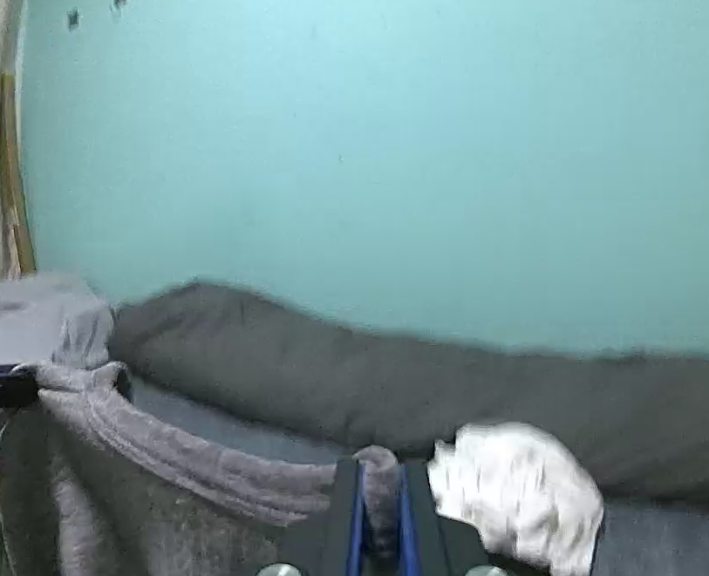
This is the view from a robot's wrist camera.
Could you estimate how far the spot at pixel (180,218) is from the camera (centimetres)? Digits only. 164.5
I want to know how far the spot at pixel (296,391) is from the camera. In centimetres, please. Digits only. 115.7
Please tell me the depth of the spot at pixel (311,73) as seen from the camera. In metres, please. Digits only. 1.391
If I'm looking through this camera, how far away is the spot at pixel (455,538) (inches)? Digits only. 3.6
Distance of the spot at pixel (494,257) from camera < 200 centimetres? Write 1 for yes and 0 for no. 1
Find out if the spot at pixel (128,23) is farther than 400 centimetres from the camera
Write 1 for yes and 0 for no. 0
